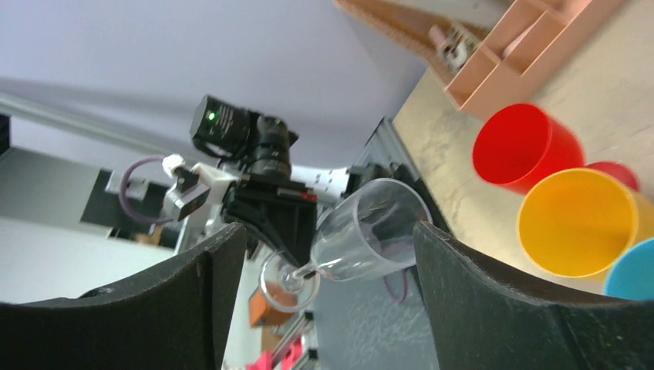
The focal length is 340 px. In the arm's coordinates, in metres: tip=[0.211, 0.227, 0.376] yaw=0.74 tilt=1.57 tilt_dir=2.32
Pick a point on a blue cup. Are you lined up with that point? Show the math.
Blue cup: pixel (630, 280)
Going straight down, the gripper lands: right of the picture
Offset right in the picture ≈ 0.024 m (measured in the arm's xy plane; from this camera angle, the point appears left of the landing spot)
Offset up in the picture ≈ 0.007 m
Picture right, in the arm's axes = (cos(yaw), sin(yaw)) = (cos(0.74), sin(0.74)) = (0.738, 0.674)
Picture up, in the arm's axes = (-sin(yaw), cos(yaw)) = (-0.674, 0.738)
Move = offset right × picture right + offset up × picture up = 0.024 × (0.738, 0.674) + 0.007 × (-0.674, 0.738) = (0.013, 0.021) m
Target = tip + move = (0.211, 0.227) + (0.013, 0.021) = (0.224, 0.248) m
Distance to move = √(0.013² + 0.021²) = 0.025 m
Lined up (within 0.02 m)? 0.025 ≥ 0.02, so no
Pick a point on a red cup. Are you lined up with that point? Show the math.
Red cup: pixel (525, 148)
Going straight down, the gripper lands: right of the picture
Offset right in the picture ≈ -0.012 m
Offset up in the picture ≈ 0.177 m
Picture right, in the arm's axes = (cos(yaw), sin(yaw)) = (cos(0.74), sin(0.74)) = (0.738, 0.674)
Picture up, in the arm's axes = (-sin(yaw), cos(yaw)) = (-0.674, 0.738)
Move = offset right × picture right + offset up × picture up = -0.012 × (0.738, 0.674) + 0.177 × (-0.674, 0.738) = (-0.128, 0.123) m
Target = tip + move = (0.211, 0.227) + (-0.128, 0.123) = (0.083, 0.350) m
Distance to move = √((-0.128)² + 0.123²) = 0.178 m
Lined up (within 0.02 m)? 0.178 ≥ 0.02, so no
